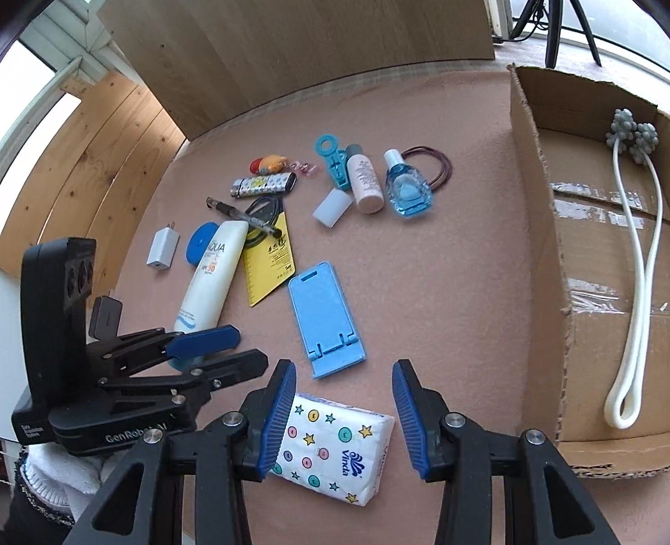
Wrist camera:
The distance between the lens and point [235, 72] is 33.3 centimetres.
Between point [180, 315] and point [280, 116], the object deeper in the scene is point [280, 116].
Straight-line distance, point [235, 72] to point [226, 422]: 46.7 centimetres.
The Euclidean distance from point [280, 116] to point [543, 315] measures 37.5 centimetres.
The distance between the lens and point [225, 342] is 19.9 centimetres.
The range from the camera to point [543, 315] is 10.7 centimetres.
